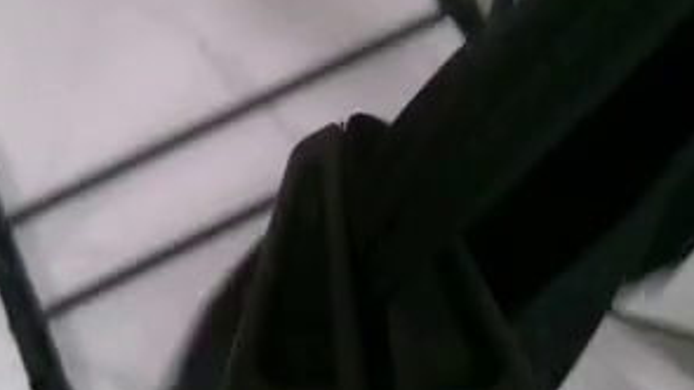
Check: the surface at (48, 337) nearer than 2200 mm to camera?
yes
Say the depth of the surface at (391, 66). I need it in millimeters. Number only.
1105
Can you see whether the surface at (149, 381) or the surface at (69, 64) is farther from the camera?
surface at (69, 64)
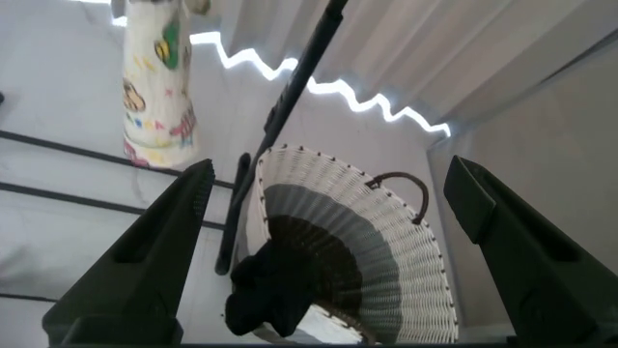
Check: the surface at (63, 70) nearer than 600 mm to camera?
no
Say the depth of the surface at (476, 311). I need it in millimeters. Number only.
1132
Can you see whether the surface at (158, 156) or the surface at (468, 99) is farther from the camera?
surface at (468, 99)
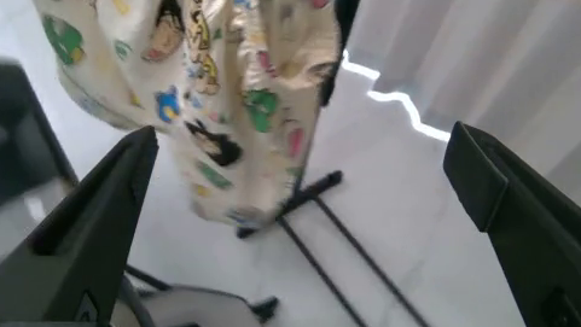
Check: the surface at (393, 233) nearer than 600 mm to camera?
no
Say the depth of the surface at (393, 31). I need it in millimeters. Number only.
1438
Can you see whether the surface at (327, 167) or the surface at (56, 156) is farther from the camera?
surface at (327, 167)
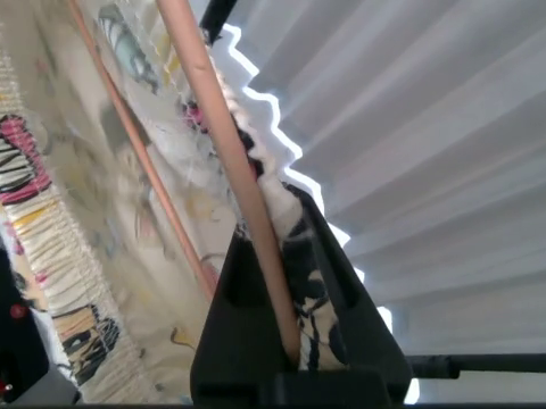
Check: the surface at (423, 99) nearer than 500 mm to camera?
no
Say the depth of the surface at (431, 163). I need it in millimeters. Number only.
1106
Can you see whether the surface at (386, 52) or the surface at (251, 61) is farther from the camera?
surface at (251, 61)
